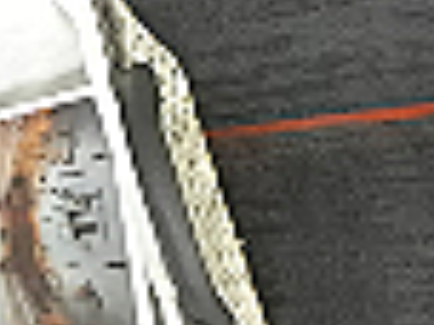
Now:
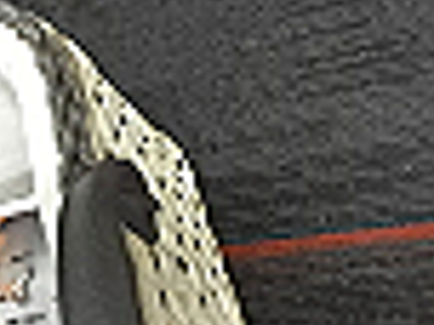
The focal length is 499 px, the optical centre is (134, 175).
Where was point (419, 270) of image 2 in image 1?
[343, 145]
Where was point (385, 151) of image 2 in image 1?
[329, 58]
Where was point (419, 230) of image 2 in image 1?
[346, 117]
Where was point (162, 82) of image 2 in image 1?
[162, 2]
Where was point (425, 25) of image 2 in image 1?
out of view
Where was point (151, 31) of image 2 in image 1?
out of view
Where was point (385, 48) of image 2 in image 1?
out of view
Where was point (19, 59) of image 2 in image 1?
out of view
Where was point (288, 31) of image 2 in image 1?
out of view
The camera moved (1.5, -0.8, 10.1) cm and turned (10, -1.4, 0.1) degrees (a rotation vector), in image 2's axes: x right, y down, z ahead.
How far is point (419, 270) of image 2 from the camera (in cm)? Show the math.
Same point in image 1: (343, 145)
Lens distortion: small
Without the rotation = (343, 145) rotated by (-10, 1.4, -0.1) degrees = (359, 232)
Shift in x = 359 - 419 = -60 px
Pixels from centre = 359 - 134 = 225 px
Depth = (focal length * move right - pixels from centre * move ahead) / shift = (499 * 1.5 - 225 * 10.1) / (-60) = (748.5 - 2272.5) / (-60) = -1524 / (-60) = 25.4 cm
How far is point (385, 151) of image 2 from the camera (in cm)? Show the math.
Same point in image 1: (329, 58)
Lens distortion: small
Without the rotation = (329, 58) rotated by (-10, 1.4, -0.1) degrees = (338, 146)
Shift in x = 338 - 385 = -47 px
Pixels from centre = 338 - 134 = 204 px
Depth = (focal length * move right - pixels from centre * move ahead) / shift = (499 * 1.5 - 204 * 10.1) / (-47) = (748.5 - 2060.4) / (-47) = -1311.9 / (-47) = 27.9 cm
